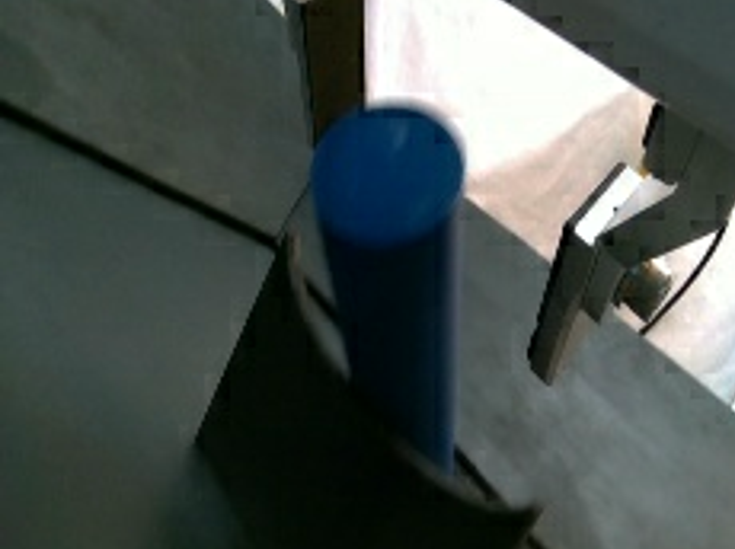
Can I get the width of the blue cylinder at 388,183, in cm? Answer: The breadth of the blue cylinder at 388,183 is about 3.3 centimetres.
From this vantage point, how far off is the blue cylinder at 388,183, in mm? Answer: The distance between the lens and the blue cylinder at 388,183 is 127 millimetres.
